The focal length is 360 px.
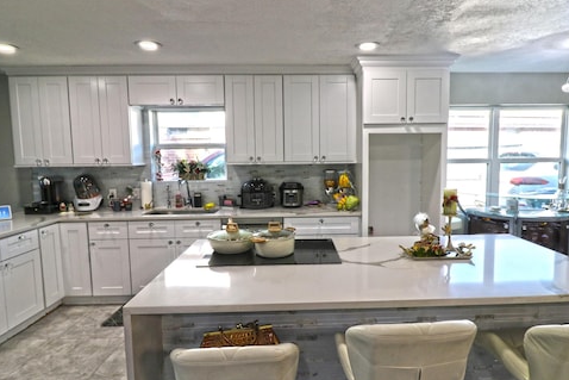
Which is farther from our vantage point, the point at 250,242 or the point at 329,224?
the point at 329,224

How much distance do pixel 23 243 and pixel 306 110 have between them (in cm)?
283

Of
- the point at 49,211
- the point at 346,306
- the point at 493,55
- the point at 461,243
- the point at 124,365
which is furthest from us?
the point at 49,211

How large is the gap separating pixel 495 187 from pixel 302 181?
2.47m

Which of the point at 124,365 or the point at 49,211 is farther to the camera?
the point at 49,211

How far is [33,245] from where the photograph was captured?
3.43m

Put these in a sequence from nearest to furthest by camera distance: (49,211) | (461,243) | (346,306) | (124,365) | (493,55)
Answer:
1. (346,306)
2. (461,243)
3. (124,365)
4. (493,55)
5. (49,211)

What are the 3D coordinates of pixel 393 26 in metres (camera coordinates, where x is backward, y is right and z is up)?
(-2.53, 0.79, 1.17)

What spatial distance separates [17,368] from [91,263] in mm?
1154

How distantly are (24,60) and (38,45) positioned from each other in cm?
62

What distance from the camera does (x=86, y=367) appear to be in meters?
2.73

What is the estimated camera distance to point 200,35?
277 centimetres

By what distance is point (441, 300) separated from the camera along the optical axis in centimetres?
140

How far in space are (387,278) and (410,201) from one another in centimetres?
238

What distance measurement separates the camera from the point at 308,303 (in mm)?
1418

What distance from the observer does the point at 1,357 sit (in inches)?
115

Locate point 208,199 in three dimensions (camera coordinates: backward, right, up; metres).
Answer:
(-4.27, -0.86, -0.11)

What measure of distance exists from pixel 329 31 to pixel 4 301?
3.33 meters

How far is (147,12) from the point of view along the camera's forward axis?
7.69 feet

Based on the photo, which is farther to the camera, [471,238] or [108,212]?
[108,212]

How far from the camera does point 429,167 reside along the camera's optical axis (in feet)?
12.1

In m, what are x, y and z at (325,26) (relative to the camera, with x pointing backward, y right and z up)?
(-2.54, 0.30, 1.16)

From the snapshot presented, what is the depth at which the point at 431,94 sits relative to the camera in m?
3.38
